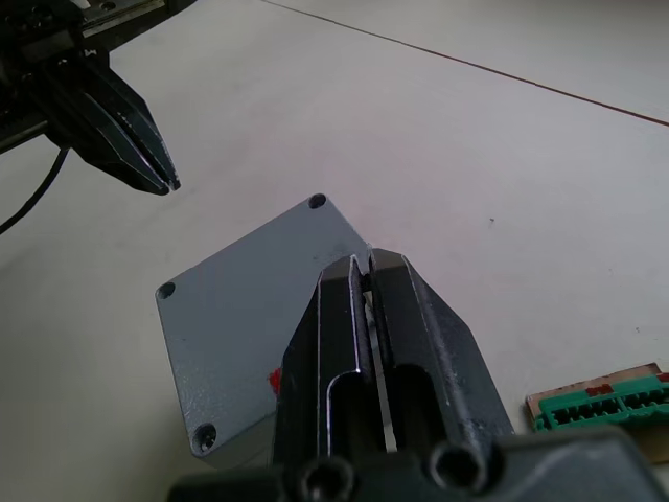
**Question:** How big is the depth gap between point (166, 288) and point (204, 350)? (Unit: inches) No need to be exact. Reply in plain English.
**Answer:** Relative to point (204, 350), point (166, 288) is further back by 1 inch.

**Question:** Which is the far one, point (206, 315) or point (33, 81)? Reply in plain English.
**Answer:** Of point (206, 315) and point (33, 81), the camera is farther from point (33, 81).

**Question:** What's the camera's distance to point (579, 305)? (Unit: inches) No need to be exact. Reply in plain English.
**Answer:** Point (579, 305) appears at a camera distance of 6 inches.

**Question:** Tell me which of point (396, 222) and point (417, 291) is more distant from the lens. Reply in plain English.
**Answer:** Between point (417, 291) and point (396, 222), the one that lies farther from the camera is point (396, 222).

